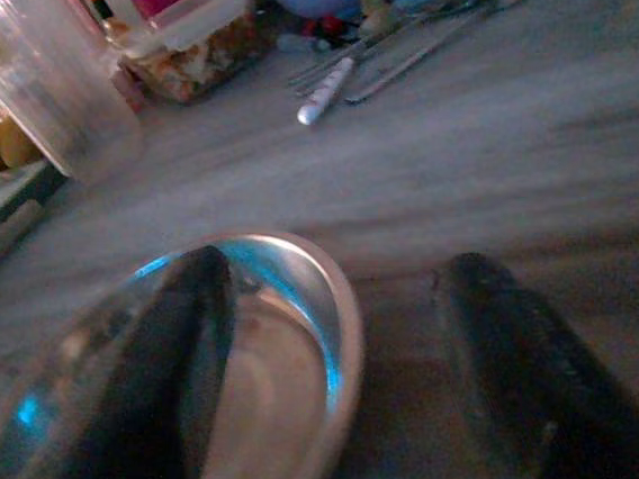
Prompt: how much further back is pixel [174, 110] compared to the bowl at [285, 319]
Response: ~260 millimetres.

Prompt: pixel [255, 306] further from lens than pixel [439, 52]
Response: No.

Prompt: What's the camera depth reading for pixel [461, 237]?
Response: ~162 millimetres.

Prompt: Q: distance between pixel [255, 306] and the bowl at [285, 319]?
Response: ~16 millimetres.

